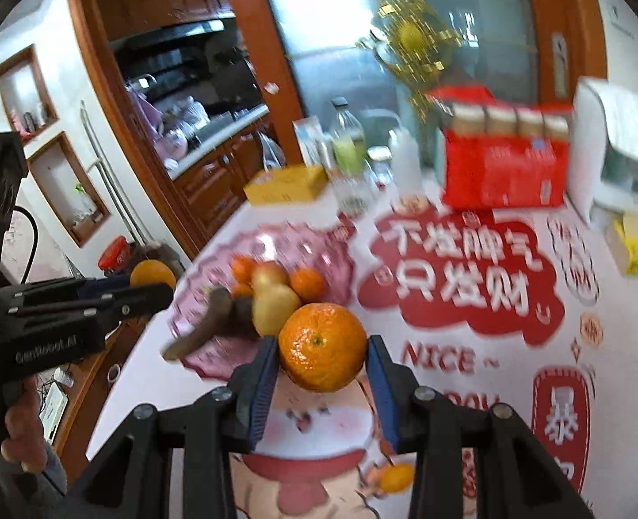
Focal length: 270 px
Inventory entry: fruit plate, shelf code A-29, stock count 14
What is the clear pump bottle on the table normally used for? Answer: dispensing liquid
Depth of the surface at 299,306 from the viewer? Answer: It's roughly 34.0 cm from the lens.
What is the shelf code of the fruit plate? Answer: A-29
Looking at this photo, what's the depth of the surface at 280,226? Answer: That's 44.7 cm.
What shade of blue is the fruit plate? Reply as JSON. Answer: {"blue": false, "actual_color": "pink"}
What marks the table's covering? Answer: red Chinese characters and cartoon drawings
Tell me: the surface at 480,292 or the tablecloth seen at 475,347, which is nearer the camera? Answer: The tablecloth seen at 475,347, it seems.
